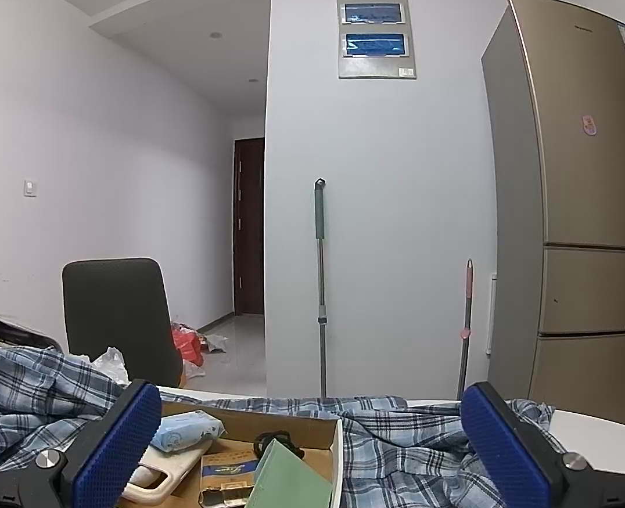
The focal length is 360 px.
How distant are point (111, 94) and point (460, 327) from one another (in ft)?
8.30

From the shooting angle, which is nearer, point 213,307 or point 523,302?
point 523,302

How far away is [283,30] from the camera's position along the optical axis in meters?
1.42

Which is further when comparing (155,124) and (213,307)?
(213,307)

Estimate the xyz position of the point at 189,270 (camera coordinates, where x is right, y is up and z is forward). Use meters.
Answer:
(-1.169, -0.145, 3.266)

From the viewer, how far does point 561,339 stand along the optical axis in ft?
2.64

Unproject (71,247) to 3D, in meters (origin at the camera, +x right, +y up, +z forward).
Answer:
(-1.432, 0.063, 1.776)

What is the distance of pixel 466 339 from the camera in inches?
39.85

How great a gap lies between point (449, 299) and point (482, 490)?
3.907 feet

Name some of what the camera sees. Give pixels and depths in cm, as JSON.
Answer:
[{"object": "green card", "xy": [292, 493], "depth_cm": 22.6}, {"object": "mop", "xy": [321, 289], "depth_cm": 140.5}, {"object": "dark chair", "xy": [117, 319], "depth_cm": 100.2}, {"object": "gold refrigerator", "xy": [588, 205], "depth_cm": 77.2}]

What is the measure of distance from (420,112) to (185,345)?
2.09 metres

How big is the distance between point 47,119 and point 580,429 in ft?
7.84

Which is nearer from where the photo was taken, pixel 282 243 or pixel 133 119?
pixel 282 243

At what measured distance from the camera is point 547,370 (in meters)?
0.82

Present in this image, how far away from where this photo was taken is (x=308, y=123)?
142.0cm

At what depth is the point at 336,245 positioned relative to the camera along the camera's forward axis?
141.0 cm

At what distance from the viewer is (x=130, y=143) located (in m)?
2.31

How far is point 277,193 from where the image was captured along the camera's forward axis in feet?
4.76
